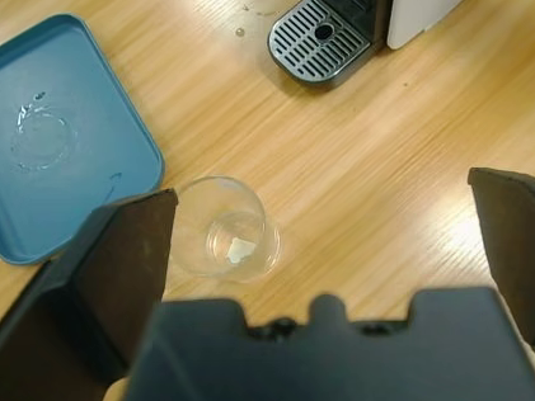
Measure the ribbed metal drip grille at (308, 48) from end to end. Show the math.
Real size ≈ 7.3 cm
Endpoints: (288, 69), (340, 17)
Size in the image = √((340 - 288)² + (69 - 17)²) = 74 px
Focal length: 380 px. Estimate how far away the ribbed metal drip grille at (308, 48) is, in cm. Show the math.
Depth = focal length × real size / size in the image = 380 × 7.3 / 74 = 37.5 cm
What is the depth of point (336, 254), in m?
0.33
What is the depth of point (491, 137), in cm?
35.2
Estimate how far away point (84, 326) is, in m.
0.08
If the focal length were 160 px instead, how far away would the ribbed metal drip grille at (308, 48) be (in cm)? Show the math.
Depth = focal length × real size / size in the image = 160 × 7.3 / 74 = 15.8 cm
